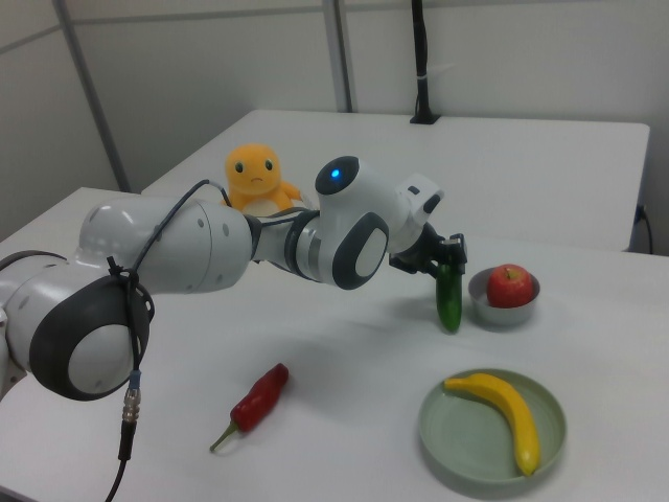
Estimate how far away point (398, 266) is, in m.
1.085
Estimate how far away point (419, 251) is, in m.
0.988
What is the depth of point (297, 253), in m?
0.895
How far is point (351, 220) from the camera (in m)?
0.855
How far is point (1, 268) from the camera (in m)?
0.650
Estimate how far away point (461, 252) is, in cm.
102.5
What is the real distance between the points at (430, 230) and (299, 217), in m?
0.214
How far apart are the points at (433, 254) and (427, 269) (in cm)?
7.5
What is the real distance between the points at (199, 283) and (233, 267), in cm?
4.2
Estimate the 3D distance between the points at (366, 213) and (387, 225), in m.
0.055
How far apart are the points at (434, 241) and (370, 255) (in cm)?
17.4
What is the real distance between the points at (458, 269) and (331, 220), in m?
0.324
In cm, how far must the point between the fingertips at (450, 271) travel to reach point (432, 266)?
3.3
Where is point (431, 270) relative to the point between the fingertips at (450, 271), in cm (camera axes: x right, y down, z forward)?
-3.5, -0.2, -0.9
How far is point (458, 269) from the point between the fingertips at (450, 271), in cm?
3.7
